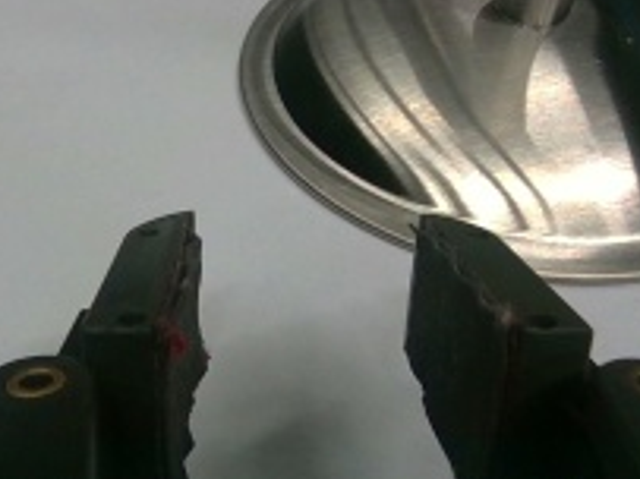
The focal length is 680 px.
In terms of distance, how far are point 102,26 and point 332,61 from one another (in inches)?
2.81

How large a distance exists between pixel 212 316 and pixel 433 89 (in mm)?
86

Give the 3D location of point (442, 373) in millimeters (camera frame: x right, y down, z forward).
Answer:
(15, 17, 89)

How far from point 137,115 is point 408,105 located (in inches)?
2.74

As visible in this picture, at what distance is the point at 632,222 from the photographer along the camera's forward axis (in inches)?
6.12

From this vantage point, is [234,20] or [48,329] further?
[234,20]

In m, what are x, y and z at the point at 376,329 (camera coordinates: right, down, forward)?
(0.011, 0.018, 0.136)

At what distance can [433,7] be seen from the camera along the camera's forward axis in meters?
0.203

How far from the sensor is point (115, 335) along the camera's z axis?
0.225 ft

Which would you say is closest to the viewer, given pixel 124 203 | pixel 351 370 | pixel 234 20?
pixel 351 370

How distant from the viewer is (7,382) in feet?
0.213

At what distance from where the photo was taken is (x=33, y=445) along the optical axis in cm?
5.7

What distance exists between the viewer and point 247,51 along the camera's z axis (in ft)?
0.627

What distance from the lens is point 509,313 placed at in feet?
0.243

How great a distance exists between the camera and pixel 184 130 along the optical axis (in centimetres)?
17.1

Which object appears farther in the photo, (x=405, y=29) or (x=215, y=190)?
(x=405, y=29)

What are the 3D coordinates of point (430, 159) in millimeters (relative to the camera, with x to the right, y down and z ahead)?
(25, -19, 164)

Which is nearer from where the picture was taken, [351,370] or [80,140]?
[351,370]

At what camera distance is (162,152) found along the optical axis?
0.166 metres

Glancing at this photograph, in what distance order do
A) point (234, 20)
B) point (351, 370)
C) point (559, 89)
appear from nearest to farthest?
point (351, 370)
point (559, 89)
point (234, 20)

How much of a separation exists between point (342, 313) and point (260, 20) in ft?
0.341

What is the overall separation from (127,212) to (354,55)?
0.257 ft
